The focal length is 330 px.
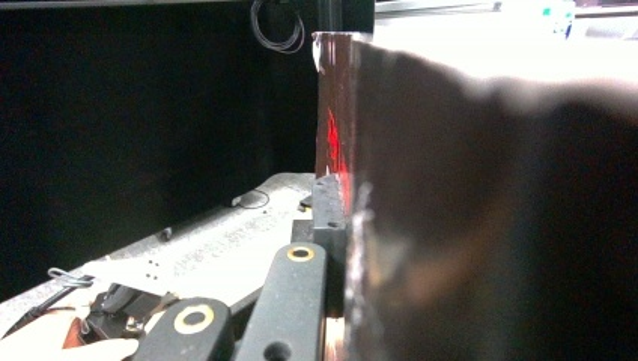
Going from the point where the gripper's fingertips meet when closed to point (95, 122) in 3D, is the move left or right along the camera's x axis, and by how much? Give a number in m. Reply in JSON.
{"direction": "left", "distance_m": 0.765}

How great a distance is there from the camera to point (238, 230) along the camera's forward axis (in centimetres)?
164.2

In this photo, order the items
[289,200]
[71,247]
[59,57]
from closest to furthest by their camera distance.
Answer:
[59,57] → [71,247] → [289,200]

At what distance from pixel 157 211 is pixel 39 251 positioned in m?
0.401

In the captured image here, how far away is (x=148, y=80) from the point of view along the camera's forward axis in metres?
1.176

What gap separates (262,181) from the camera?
1.757m

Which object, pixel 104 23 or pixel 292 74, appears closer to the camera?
pixel 104 23

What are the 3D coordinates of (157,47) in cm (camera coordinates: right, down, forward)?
(-57.1, -47.4, 115.6)

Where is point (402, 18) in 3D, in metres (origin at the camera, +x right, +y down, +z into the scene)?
(0.388, -0.740, 1.488)

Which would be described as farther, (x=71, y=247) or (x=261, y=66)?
(x=261, y=66)

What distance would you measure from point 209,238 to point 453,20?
4.805 feet

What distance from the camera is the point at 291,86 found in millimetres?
1593

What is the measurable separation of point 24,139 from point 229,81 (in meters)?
0.723

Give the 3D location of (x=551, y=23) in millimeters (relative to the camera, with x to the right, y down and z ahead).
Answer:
(860, -579, 1192)

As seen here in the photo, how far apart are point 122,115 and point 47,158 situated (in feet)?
0.868

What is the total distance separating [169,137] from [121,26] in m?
0.416

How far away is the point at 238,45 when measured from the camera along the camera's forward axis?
53.97 inches

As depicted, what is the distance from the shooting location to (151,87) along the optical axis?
3.903 ft

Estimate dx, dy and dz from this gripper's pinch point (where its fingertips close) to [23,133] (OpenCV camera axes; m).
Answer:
(-0.896, -0.149, 0.866)

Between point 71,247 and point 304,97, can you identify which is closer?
point 71,247

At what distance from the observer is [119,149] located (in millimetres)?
1187

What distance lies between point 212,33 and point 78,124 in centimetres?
58.1

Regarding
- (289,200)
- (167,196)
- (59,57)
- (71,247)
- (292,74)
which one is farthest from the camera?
(289,200)

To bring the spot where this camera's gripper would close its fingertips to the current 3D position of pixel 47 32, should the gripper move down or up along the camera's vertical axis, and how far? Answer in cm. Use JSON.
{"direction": "up", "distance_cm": 43.6}

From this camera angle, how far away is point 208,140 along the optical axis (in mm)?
1439

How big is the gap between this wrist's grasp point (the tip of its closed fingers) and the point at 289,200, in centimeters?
178.7

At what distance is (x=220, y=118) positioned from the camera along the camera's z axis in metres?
1.437
